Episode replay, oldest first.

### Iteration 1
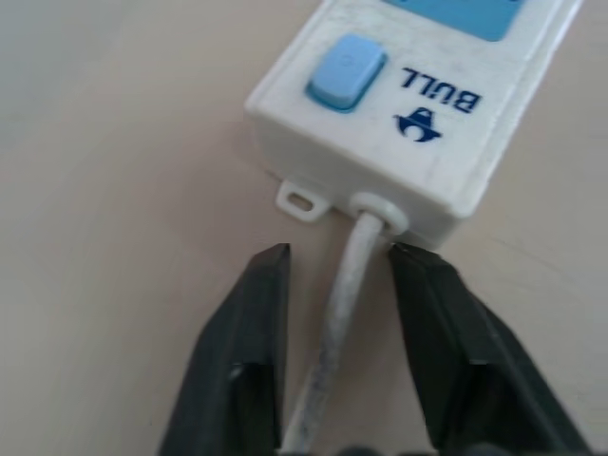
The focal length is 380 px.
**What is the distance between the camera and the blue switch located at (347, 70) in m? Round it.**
It's about 0.10 m away.


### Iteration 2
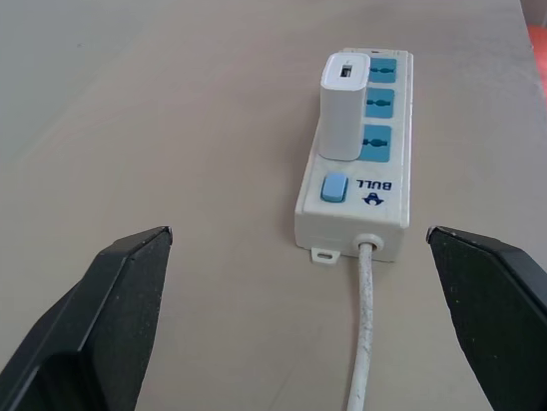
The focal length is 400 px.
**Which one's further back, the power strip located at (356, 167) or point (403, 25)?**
It would be point (403, 25).

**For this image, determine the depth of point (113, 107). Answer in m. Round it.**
0.34 m or so.

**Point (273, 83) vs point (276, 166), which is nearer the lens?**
point (276, 166)

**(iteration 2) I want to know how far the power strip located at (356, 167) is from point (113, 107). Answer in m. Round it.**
Best guess: 0.23 m.

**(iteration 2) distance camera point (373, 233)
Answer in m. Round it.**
Point (373, 233) sits about 0.20 m away.

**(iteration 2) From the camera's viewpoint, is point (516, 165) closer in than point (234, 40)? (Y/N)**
Y

